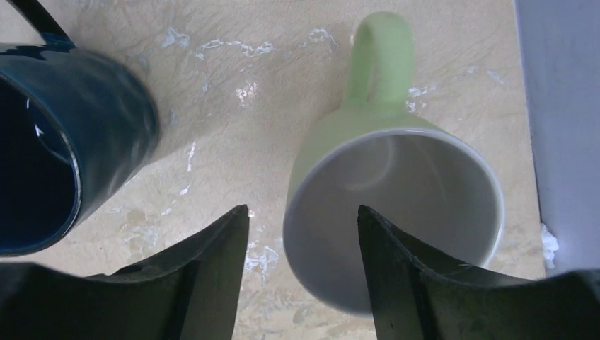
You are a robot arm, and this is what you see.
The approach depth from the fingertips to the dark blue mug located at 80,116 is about 2.1 cm.
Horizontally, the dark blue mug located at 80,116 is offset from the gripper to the left.
